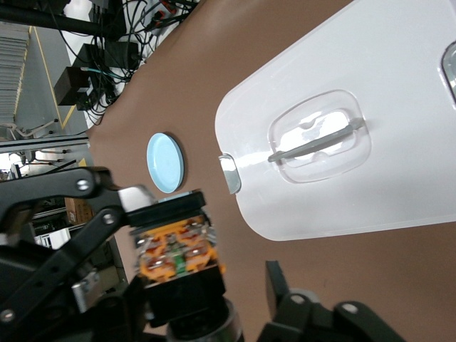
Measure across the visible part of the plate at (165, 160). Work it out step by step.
Real size ≈ 18.1 cm
Edge pixels: (165, 134), (165, 192)
Size in pixels = 192 - 134 = 58 px
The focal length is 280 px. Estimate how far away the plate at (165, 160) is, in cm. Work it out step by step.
Distance from the camera = focal length · real size / size in pixels = 280 · 18.1 / 58 = 87.4 cm
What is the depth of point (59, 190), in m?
0.137
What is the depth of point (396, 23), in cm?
25.4
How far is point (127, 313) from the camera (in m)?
0.113
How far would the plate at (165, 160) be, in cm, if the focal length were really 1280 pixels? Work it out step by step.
Distance from the camera = focal length · real size / size in pixels = 1280 · 18.1 / 58 = 399.4 cm
